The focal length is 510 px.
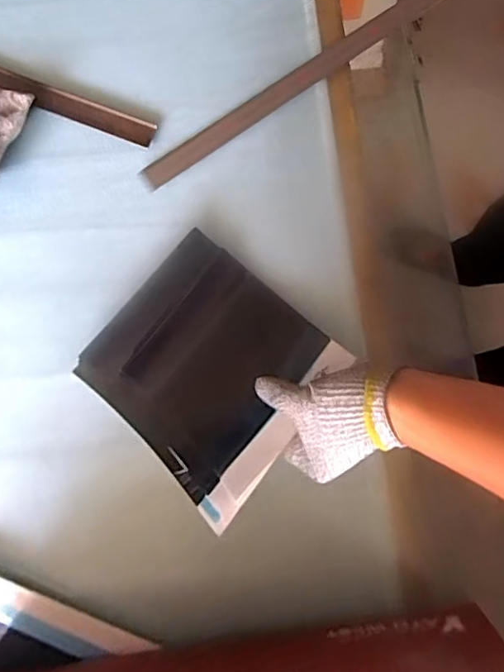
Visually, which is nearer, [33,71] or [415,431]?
[415,431]

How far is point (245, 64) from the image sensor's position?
49.4 cm

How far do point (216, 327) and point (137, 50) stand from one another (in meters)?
0.317

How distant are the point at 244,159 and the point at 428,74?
1.049 metres

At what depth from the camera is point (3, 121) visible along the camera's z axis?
471mm

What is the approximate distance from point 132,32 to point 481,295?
859mm

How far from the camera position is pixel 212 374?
1.569 feet

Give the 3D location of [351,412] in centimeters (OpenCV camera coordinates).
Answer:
(7.1, 4.4, 39.5)

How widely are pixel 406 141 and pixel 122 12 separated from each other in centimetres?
96.8

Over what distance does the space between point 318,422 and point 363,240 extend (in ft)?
0.609

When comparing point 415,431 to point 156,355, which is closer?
point 415,431

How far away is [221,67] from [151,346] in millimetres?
299

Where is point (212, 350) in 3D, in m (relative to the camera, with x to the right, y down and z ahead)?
(-0.035, 0.003, 0.481)

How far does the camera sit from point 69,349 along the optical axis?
515 millimetres

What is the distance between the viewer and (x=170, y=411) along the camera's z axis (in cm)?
48.4

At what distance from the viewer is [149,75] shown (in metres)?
0.501

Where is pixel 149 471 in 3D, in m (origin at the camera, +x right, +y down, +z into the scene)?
(-0.089, 0.103, 0.508)

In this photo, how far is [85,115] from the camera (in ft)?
1.620

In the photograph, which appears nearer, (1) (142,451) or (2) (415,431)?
(2) (415,431)

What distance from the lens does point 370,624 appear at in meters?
0.461

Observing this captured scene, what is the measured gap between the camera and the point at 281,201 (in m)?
0.500
